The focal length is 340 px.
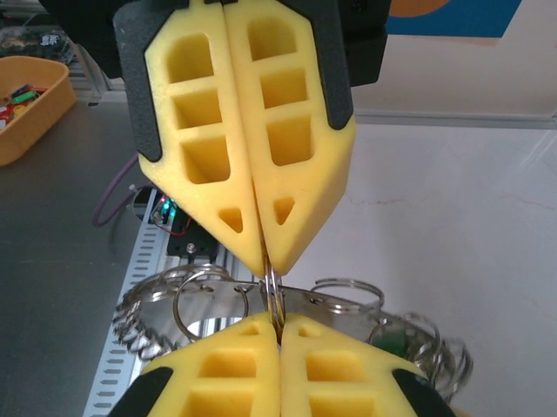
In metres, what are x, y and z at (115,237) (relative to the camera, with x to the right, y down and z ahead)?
(-0.234, 0.042, 0.493)

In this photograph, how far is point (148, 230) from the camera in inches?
19.76

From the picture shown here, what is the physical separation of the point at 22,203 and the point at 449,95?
835 mm

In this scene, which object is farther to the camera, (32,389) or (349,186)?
(349,186)

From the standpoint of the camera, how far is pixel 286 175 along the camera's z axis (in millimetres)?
75

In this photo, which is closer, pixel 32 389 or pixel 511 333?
pixel 32 389

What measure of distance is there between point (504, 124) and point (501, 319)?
1.577 ft

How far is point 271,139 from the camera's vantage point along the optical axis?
7.9 centimetres

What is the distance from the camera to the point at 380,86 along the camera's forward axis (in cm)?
72.2

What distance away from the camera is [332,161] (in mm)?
75

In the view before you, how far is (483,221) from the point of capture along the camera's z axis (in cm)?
53.0

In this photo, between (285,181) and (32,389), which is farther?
(32,389)

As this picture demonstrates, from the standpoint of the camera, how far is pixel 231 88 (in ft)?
0.25

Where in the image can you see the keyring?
(157, 313)

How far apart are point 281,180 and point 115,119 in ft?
2.22

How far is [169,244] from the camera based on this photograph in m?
0.48

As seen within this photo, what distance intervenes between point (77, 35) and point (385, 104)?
0.75m

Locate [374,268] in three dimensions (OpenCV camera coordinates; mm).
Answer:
(136, 84, 475)

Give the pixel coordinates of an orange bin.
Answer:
[30, 100]
